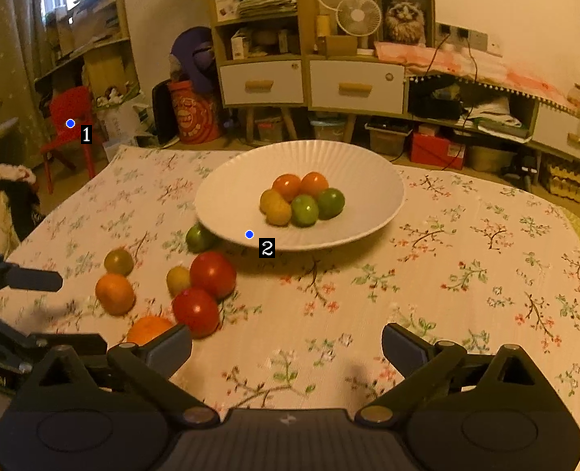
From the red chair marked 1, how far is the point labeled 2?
176.8 centimeters.
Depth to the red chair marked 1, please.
133.2 centimeters.
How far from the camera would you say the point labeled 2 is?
26.7 centimeters.
